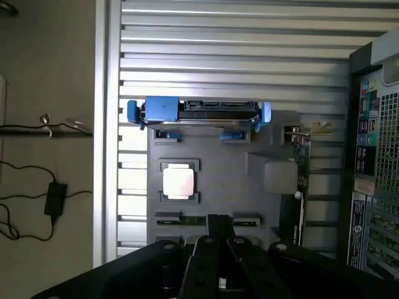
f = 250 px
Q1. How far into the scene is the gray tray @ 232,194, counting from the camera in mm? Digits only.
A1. 352

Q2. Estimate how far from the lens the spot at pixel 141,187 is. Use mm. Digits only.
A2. 363

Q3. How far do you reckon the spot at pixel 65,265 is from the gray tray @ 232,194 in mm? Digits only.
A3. 1281

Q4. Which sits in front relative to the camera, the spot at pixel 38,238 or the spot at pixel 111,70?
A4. spot at pixel 111,70

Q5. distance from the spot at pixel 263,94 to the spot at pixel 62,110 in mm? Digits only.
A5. 1197

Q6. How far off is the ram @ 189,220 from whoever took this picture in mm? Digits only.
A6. 351

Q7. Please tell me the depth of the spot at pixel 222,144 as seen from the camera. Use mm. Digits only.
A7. 350

